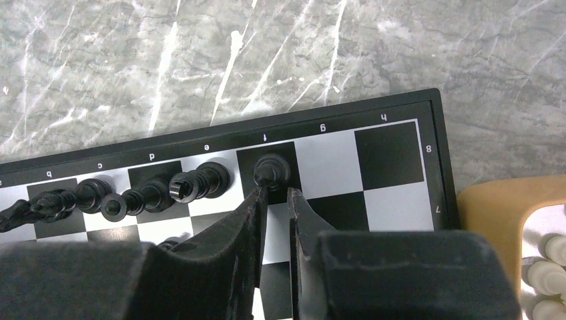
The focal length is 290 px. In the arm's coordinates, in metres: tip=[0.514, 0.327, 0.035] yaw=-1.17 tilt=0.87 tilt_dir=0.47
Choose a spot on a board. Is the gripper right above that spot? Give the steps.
Board: pixel (362, 148)
Spot straight below the gripper: (277, 194)
Gap right in the picture ≈ 0.044 m
Gap up in the picture ≈ 0.025 m
Picture right, in the arm's axes = (cos(yaw), sin(yaw)) = (cos(-1.17), sin(-1.17)) = (0.390, -0.921)
Picture up, in the arm's axes = (-sin(yaw), cos(yaw)) = (0.921, 0.390)
Move = gap right × picture right + gap up × picture up = 0.044 × (0.390, -0.921) + 0.025 × (0.921, 0.390) = (0.040, -0.031) m
New position = tip + move = (0.514, 0.327) + (0.040, -0.031) = (0.554, 0.296) m
Distance to move = √(0.040² + (-0.031)²) = 0.051 m
Lined up (within 0.02 m)? 0.051 ≥ 0.02, so no
